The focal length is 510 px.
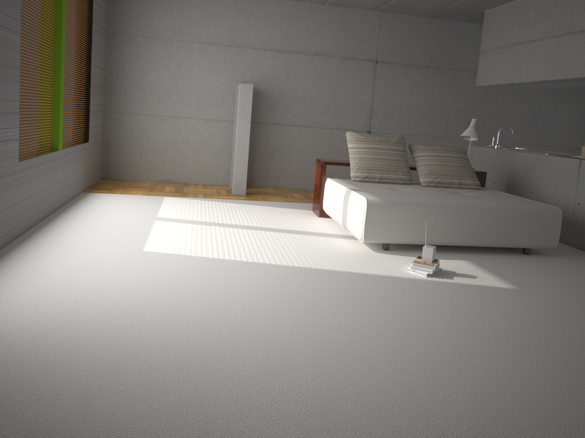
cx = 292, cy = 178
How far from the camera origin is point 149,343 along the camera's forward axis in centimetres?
264

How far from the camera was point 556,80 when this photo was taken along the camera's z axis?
640 centimetres

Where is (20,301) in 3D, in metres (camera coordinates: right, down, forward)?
(-1.64, 0.74, 3.04)

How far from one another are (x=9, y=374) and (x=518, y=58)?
23.2ft

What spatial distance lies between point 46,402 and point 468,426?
175cm

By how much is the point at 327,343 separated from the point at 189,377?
0.82 metres

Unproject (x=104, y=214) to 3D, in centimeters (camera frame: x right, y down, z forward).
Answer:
(-208, 40, 558)

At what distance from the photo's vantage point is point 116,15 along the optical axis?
7.89 m

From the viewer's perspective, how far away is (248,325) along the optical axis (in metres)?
2.95

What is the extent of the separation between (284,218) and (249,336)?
3.37 metres

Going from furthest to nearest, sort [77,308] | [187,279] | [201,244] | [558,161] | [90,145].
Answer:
[90,145], [558,161], [201,244], [187,279], [77,308]

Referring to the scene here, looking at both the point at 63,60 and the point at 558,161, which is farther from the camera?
the point at 558,161

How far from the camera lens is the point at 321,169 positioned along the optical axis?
6.43m

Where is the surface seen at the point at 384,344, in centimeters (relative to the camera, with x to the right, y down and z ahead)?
(52, 94, 285)

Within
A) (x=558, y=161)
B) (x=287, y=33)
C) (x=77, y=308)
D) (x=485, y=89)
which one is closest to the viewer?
(x=77, y=308)

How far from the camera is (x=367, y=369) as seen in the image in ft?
8.36

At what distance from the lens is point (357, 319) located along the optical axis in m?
3.19

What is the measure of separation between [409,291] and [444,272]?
2.38ft

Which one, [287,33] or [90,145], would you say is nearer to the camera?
[90,145]

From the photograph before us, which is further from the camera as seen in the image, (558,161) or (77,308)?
(558,161)

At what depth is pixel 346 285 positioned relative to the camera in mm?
3830

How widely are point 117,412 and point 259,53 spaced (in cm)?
702

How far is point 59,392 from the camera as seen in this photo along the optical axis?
213cm
